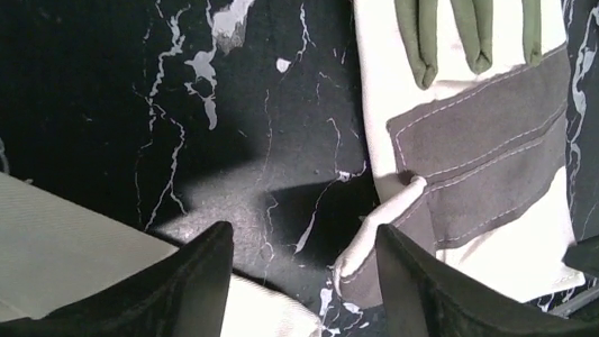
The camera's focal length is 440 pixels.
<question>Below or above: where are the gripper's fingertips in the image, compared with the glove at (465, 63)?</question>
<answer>Below</answer>
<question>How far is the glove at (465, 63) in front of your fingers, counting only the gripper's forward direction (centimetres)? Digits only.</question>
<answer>9.2</answer>
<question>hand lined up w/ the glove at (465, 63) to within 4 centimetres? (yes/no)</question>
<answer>No</answer>
